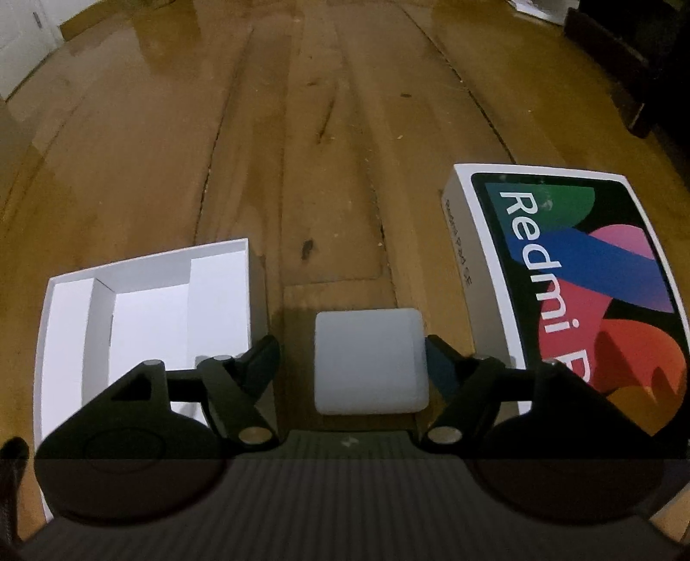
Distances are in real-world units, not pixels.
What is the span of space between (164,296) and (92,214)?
142 millimetres

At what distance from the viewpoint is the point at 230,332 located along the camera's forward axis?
0.15m

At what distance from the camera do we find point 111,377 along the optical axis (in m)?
0.16

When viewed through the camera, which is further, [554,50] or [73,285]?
[554,50]

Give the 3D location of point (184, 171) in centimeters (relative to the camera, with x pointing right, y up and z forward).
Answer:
(-13.9, 8.5, 23.9)

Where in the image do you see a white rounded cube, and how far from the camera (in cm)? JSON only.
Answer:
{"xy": [370, 361], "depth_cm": 14.2}

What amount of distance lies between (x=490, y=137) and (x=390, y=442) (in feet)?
0.91

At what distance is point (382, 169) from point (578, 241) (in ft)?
0.48

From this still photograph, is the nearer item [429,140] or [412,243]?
[412,243]

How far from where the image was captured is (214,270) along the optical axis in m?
0.16

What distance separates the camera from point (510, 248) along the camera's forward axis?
156 millimetres

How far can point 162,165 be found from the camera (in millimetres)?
244

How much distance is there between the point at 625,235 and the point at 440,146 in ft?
0.54

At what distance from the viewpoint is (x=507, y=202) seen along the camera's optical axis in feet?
0.56

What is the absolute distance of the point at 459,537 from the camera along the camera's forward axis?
0.03 meters

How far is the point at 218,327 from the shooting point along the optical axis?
0.485ft

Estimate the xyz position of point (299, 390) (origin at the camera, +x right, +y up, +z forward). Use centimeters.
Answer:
(-2.6, -6.4, 16.3)

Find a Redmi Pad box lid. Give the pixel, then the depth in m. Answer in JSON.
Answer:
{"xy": [574, 281], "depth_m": 0.147}

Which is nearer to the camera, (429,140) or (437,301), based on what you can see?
(437,301)

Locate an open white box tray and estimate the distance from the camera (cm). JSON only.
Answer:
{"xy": [142, 319], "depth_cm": 17.6}
